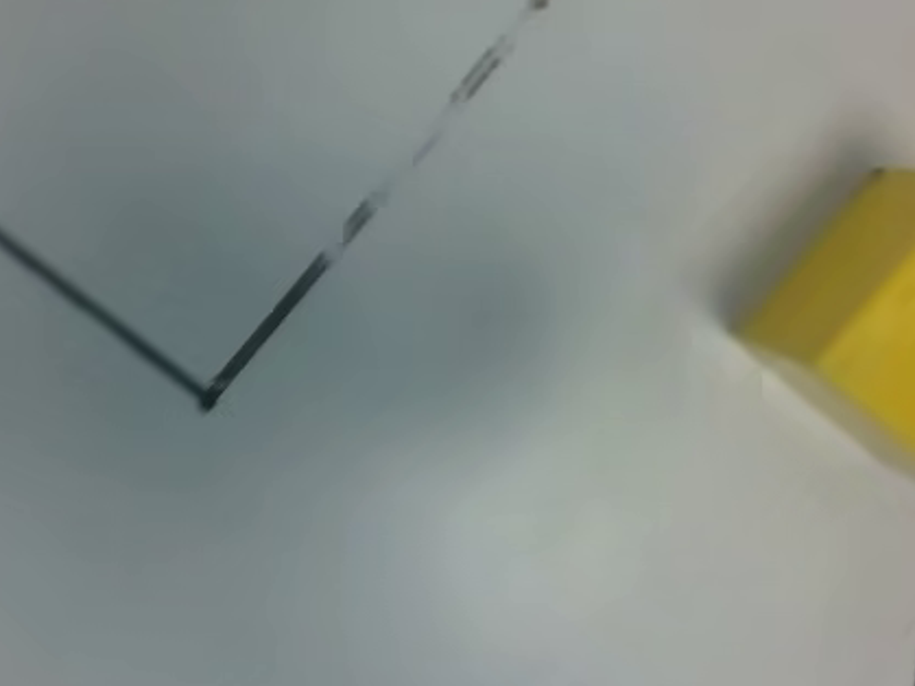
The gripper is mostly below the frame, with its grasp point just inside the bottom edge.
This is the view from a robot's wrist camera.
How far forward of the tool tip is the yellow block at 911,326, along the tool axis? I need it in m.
It's 0.112 m.

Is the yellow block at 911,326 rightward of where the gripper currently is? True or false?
true

